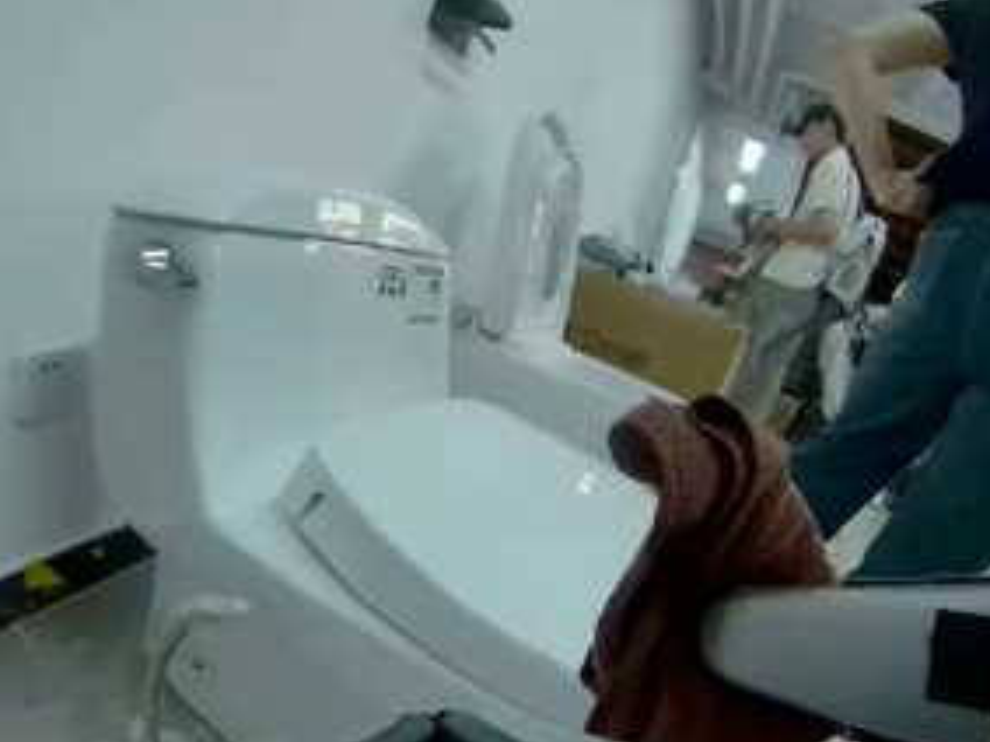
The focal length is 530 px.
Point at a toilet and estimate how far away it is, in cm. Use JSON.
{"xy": [418, 551], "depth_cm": 33.3}
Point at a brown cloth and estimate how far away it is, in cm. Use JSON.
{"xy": [736, 526], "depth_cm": 11.8}
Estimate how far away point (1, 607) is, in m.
0.601
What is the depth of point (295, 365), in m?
0.484
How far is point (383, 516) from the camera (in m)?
0.353
